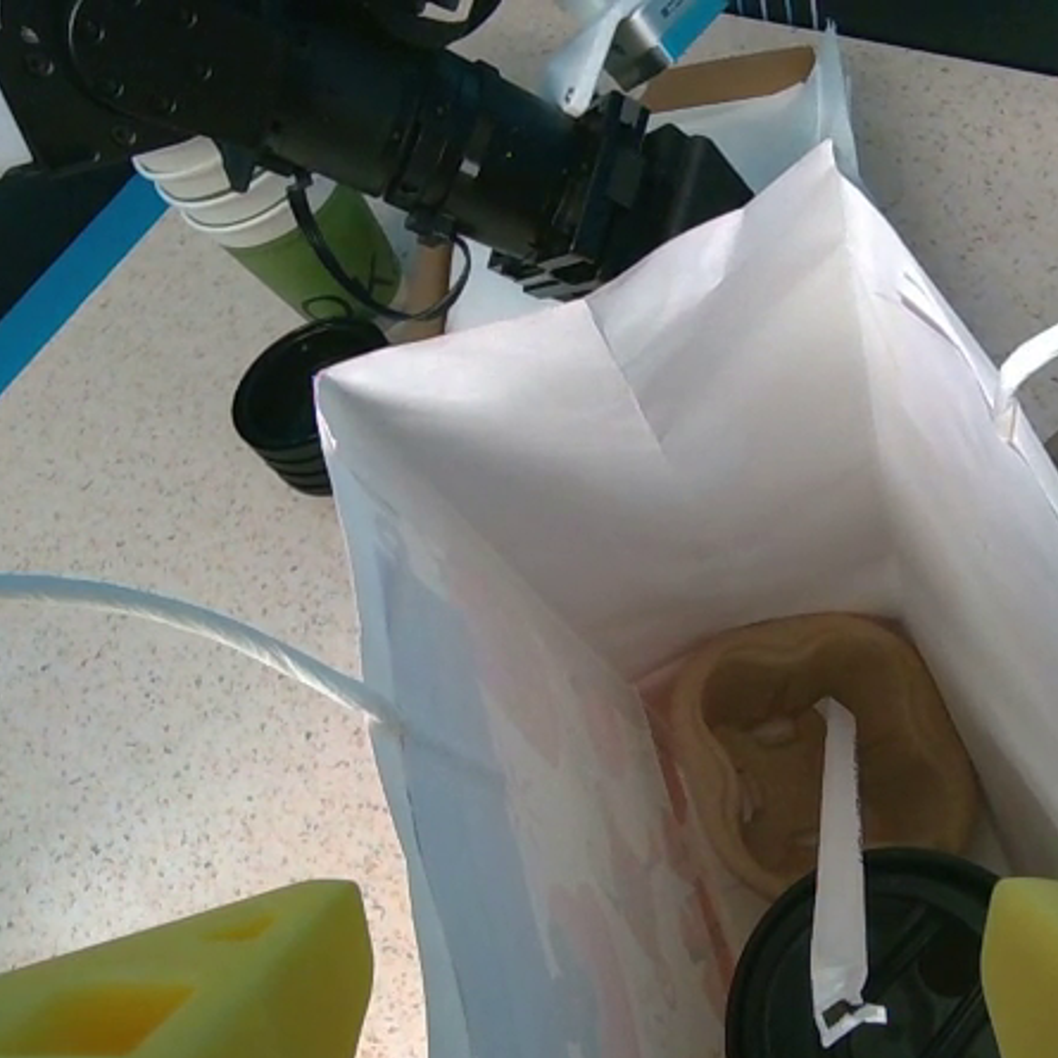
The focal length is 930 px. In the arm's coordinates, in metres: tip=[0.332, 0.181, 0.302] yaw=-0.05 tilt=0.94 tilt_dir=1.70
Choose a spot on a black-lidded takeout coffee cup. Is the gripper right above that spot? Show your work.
Black-lidded takeout coffee cup: pixel (926, 1028)
Spot straight below the gripper: (817, 993)
Gap right in the image ~ 0.024 m
Gap up in the image ~ -0.008 m
Image right, in the arm's axes = (cos(yaw), sin(yaw)) = (cos(-0.05), sin(-0.05)) = (0.999, -0.050)
Image up, in the arm's axes = (-sin(yaw), cos(yaw)) = (0.050, 0.999)
Move = gap right * image right + gap up * image up = 0.024 * (0.999, -0.050) + (-0.008) * (0.050, 0.999) = (0.024, -0.009) m
Target = tip + move = (0.332, 0.181) + (0.024, -0.009) = (0.356, 0.172) m
Distance to move = sqrt(0.024**2 + (-0.009)**2) = 0.026 m
Lined up (within 0.02 m)? 0.026 >= 0.02, so no
